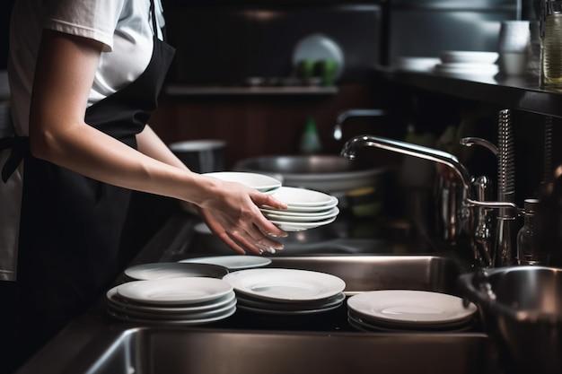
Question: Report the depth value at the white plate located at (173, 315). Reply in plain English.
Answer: Relative to the camera, the white plate located at (173, 315) sits at a depth of 2.30 metres.

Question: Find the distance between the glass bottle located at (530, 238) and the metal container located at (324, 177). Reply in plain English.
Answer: The glass bottle located at (530, 238) and the metal container located at (324, 177) sit about 1.23 metres from each other.

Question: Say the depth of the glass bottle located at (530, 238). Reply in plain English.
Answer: The estimated depth of the glass bottle located at (530, 238) from the camera is 2.37 metres.

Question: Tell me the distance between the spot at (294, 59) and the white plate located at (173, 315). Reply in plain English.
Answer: As the crow flies, the spot at (294, 59) to the white plate located at (173, 315) is 2.31 metres.

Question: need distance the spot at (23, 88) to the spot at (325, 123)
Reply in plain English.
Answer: Between the spot at (23, 88) and the spot at (325, 123), the distance is 2.10 metres.

